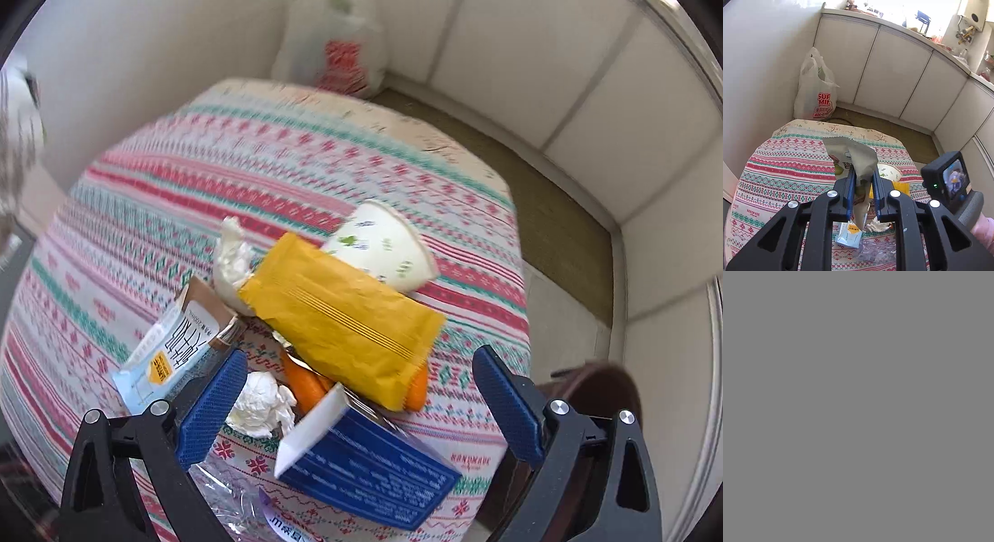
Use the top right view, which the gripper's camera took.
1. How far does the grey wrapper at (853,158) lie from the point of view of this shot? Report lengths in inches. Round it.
The camera is 4 inches from the grey wrapper at (853,158).
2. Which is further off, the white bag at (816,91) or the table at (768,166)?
The white bag is the farther one.
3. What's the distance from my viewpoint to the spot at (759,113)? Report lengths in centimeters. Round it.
I'd say 44 centimeters.
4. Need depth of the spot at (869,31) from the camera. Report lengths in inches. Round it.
It's 25 inches away.
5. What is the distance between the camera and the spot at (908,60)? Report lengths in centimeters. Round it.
Its depth is about 73 centimeters.
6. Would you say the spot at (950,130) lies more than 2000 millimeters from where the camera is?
No.
